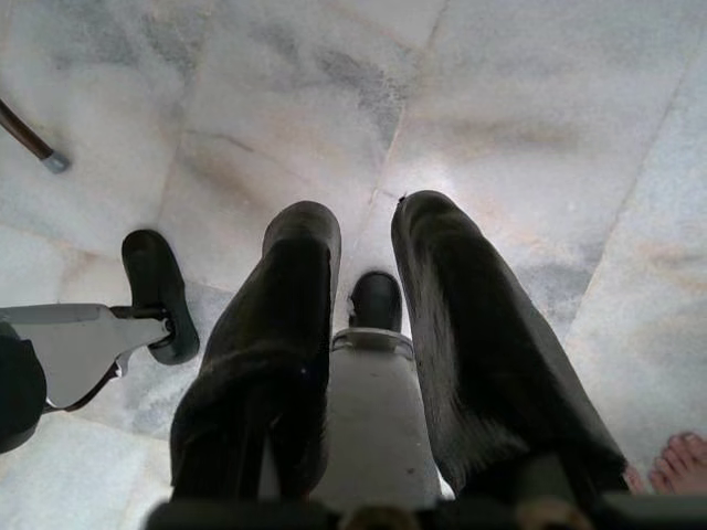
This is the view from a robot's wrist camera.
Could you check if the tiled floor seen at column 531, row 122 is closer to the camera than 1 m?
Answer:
yes
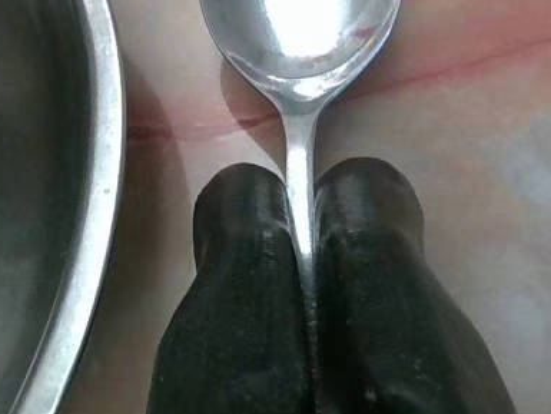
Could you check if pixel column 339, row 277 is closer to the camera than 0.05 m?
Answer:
no
